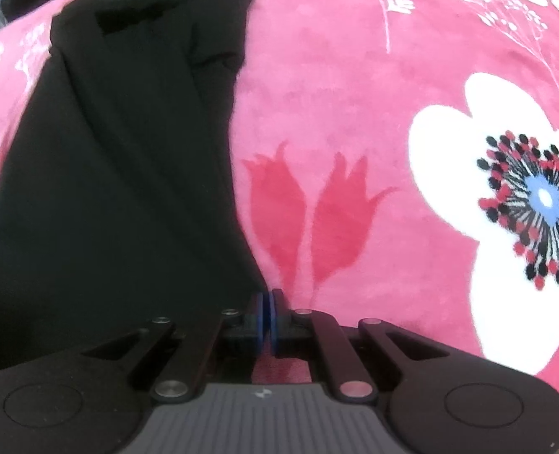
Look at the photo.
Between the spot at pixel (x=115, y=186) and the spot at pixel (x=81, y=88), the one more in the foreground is the spot at pixel (x=115, y=186).
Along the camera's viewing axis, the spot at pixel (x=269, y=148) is nineteen centimetres out.
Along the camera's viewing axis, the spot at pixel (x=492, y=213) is sixteen centimetres out.
